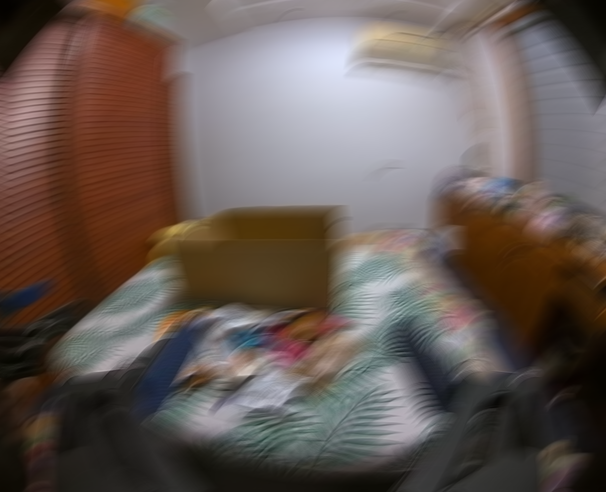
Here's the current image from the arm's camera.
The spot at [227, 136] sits 1.97 metres from the camera.
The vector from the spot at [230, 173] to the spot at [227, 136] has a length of 0.38 metres.
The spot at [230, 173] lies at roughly 2.12 metres from the camera.
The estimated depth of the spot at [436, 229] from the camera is 1.86 metres.
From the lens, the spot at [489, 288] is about 1.17 metres away.
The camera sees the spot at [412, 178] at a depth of 1.95 metres.
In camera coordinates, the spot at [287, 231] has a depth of 0.57 metres.
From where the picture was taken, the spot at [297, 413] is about 0.21 metres away.
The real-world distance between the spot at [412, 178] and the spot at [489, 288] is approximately 1.25 metres.
